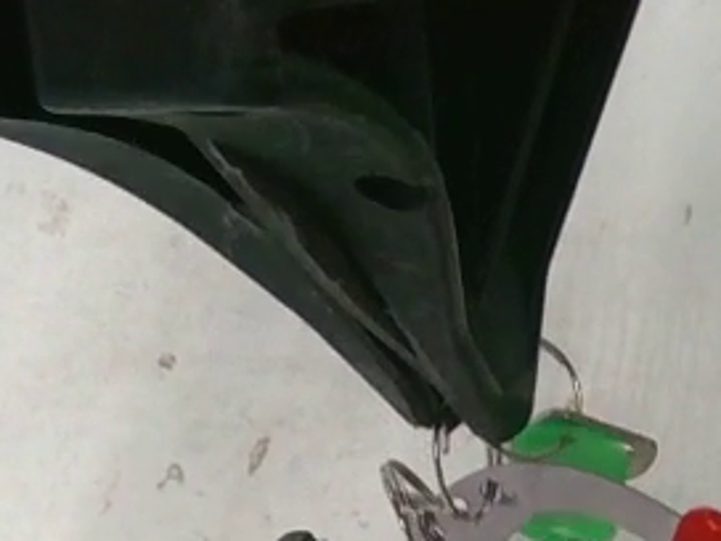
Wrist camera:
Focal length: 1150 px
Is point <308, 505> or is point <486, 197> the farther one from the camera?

point <308, 505>

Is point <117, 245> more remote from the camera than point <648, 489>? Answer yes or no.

yes

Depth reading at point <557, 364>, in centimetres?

29.2 cm

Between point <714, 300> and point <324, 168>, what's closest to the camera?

point <324, 168>

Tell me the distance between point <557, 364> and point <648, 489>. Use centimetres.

4.3 cm

